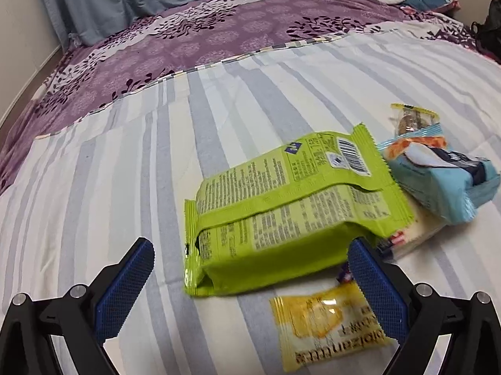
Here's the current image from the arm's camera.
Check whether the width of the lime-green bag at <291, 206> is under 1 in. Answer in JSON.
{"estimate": false}
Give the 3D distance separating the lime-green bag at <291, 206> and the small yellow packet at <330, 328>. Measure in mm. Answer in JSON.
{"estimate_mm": 82}
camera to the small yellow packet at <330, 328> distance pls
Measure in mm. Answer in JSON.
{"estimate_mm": 119}
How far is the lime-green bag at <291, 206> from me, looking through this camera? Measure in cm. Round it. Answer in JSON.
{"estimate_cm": 12}
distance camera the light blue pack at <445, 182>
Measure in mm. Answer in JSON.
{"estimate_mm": 105}
